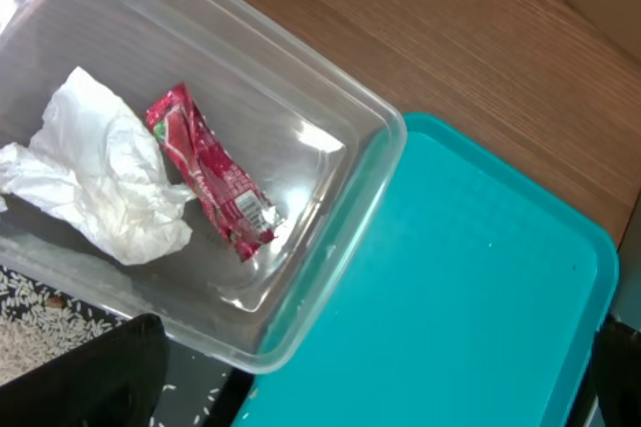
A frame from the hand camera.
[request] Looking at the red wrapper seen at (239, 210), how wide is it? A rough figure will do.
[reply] Close to 3 cm.
